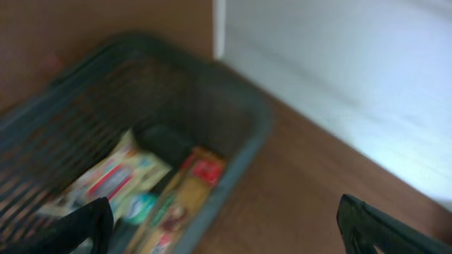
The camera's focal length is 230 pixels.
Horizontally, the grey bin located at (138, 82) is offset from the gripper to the left.
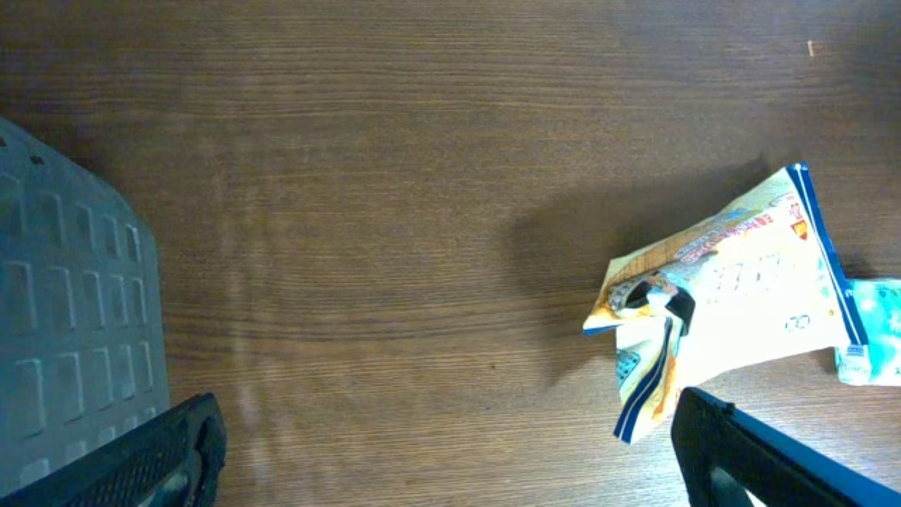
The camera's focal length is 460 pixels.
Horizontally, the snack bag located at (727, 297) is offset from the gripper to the right.
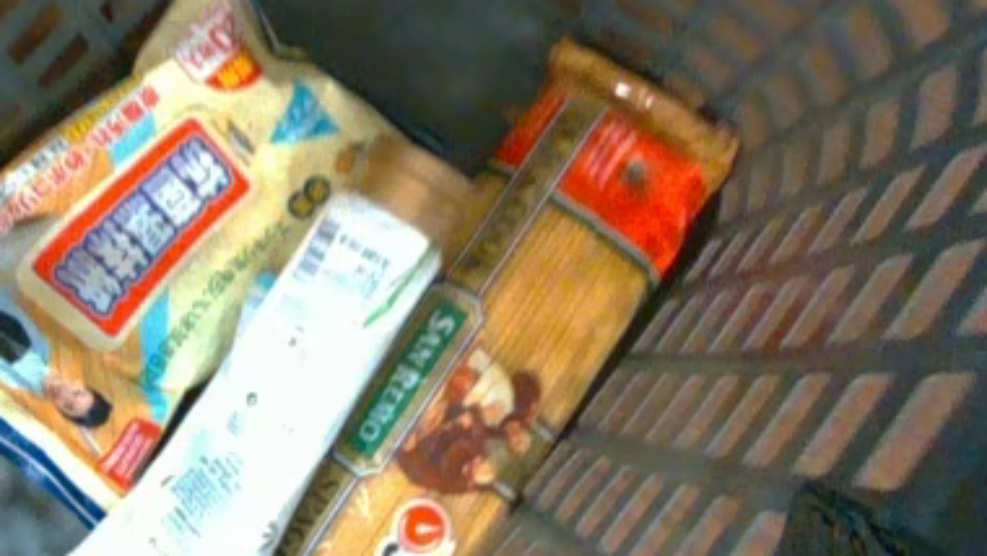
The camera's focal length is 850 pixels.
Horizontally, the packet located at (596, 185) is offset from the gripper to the right.
